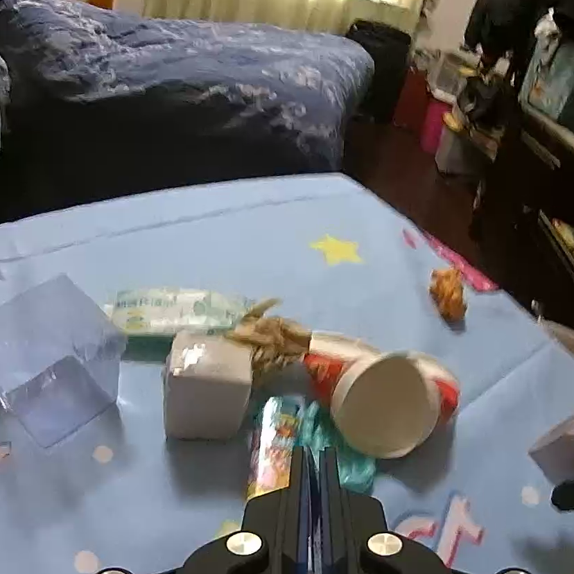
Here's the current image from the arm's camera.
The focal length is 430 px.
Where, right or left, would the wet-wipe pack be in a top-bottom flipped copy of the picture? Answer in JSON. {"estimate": "left"}
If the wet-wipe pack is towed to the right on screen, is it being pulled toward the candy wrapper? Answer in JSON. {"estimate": "yes"}
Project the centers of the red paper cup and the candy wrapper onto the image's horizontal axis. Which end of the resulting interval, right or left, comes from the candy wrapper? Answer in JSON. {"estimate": "left"}
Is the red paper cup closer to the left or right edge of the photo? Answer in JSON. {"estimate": "right"}
